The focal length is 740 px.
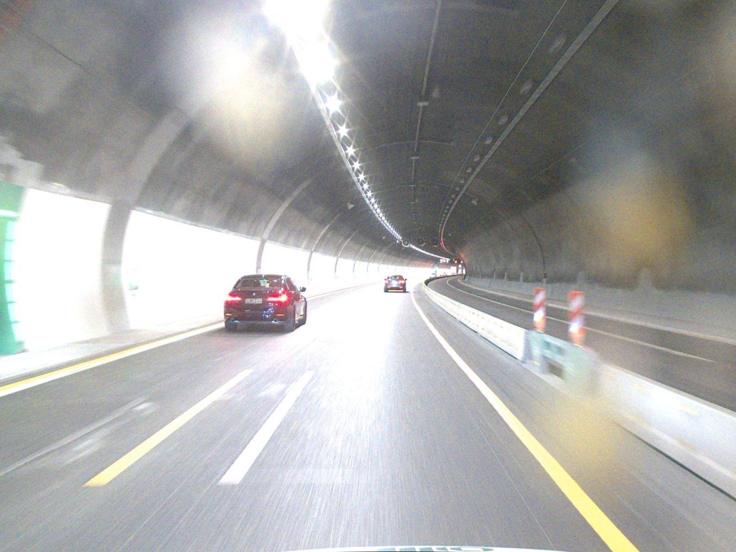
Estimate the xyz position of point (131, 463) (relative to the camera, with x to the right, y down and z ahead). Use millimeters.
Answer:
(-1915, 1446, 6099)

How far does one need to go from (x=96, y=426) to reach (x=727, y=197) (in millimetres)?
18613

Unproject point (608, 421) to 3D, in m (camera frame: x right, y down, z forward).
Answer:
(2.55, 1.47, 7.80)

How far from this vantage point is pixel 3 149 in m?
12.6

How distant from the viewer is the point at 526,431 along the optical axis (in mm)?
7329

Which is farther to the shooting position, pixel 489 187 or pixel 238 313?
pixel 489 187

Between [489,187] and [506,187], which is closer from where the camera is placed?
[506,187]

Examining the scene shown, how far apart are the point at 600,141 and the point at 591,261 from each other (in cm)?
1153

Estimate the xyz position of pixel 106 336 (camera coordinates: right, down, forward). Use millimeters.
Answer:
(-6158, 1348, 17775)

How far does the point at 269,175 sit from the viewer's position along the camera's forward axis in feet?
101

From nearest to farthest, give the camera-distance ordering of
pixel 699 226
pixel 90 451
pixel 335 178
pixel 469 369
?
pixel 90 451, pixel 469 369, pixel 699 226, pixel 335 178

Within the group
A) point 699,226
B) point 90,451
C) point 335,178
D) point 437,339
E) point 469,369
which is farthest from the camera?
point 335,178

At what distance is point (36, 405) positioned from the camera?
8.70 m

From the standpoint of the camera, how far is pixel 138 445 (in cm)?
675

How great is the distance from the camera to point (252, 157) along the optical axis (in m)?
27.0

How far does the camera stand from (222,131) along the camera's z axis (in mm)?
22108

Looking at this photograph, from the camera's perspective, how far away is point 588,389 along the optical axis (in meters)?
9.04

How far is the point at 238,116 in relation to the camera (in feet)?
72.2

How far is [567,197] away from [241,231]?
611 inches

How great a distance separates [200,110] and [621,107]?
12401mm

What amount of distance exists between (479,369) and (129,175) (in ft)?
34.6

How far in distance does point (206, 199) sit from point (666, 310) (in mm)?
16285
